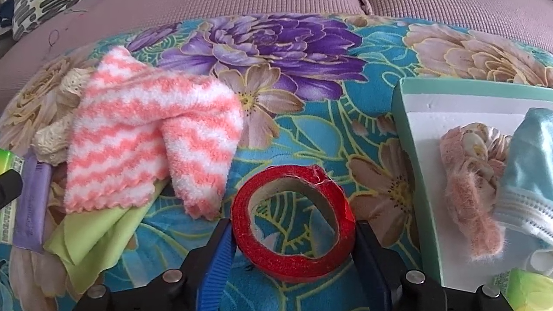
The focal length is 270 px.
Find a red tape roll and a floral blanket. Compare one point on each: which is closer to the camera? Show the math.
Red tape roll: at (311, 181), depth ≈ 12.2 cm
Floral blanket: at (313, 81), depth ≈ 20.3 cm
Depths: 12.2 < 20.3
Closer to the camera: red tape roll
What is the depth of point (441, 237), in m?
0.123
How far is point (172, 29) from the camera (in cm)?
29.4
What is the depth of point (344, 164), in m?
0.158
